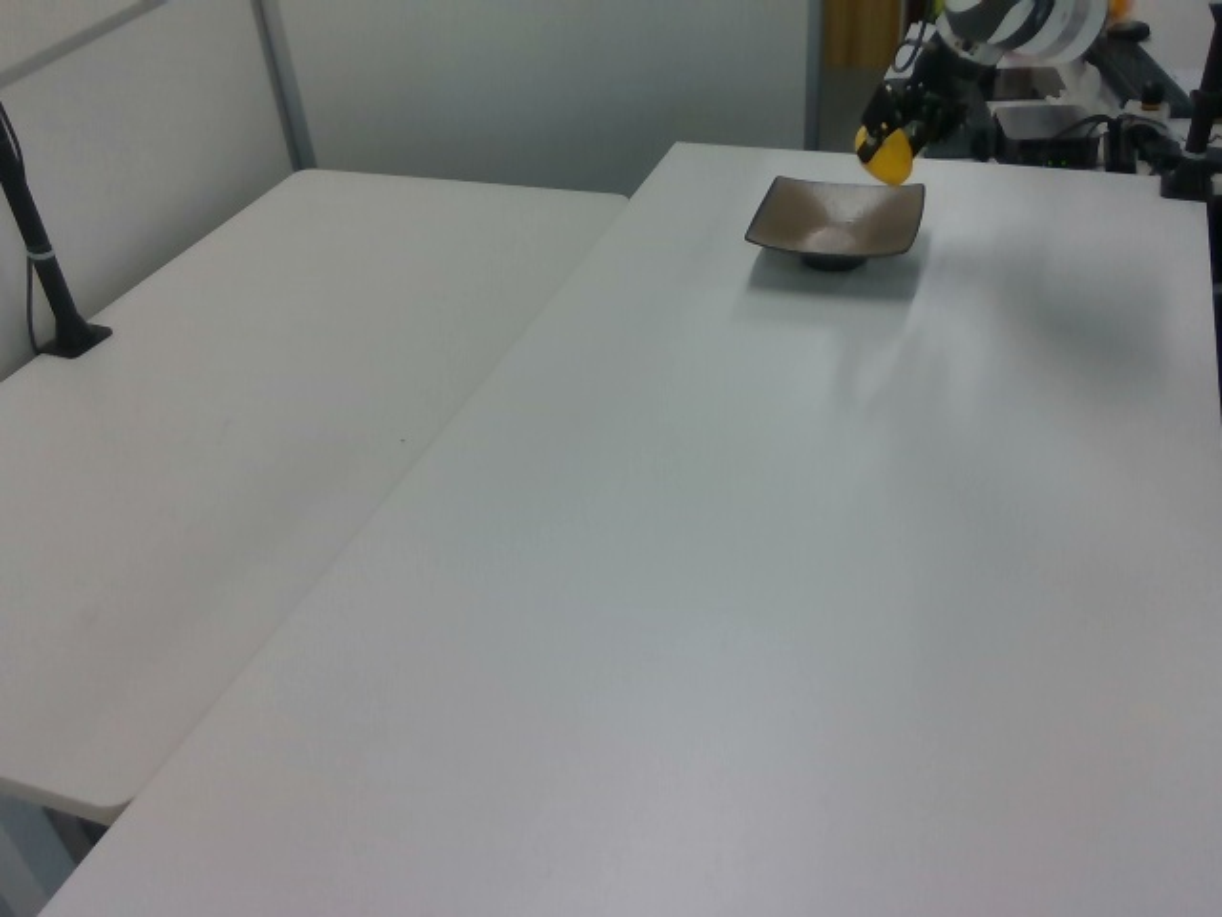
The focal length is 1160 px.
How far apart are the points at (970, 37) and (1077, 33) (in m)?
0.113
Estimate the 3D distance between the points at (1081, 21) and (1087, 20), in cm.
0.7
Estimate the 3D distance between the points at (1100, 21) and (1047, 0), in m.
0.077
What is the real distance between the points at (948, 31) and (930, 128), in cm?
13.8
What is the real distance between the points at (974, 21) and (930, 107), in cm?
23.5
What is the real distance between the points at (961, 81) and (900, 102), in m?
0.080
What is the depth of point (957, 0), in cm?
119.0
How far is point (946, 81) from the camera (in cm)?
136.2
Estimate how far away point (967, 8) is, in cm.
118.3
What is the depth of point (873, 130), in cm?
141.8
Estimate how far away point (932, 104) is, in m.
1.415
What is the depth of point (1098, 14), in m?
1.209
